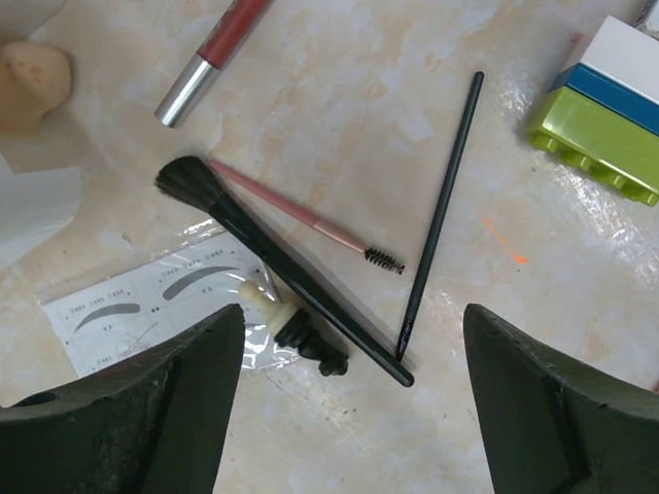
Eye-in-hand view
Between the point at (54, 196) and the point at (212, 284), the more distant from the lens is the point at (212, 284).
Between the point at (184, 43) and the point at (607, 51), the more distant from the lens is the point at (184, 43).
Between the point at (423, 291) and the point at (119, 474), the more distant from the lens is the point at (423, 291).
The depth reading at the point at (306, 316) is 9.5 inches.
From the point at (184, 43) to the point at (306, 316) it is 6.1 inches.
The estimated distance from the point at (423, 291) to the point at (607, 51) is 5.3 inches.
